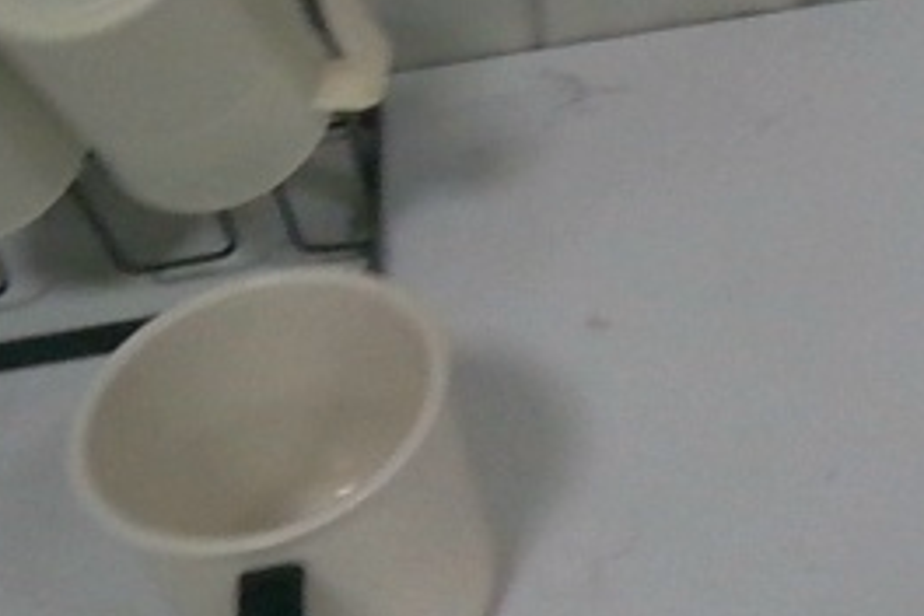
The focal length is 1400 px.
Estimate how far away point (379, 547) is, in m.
0.33
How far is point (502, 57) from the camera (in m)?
0.60
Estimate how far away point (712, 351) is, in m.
0.46
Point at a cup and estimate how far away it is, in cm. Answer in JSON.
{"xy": [264, 442], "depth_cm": 41.4}
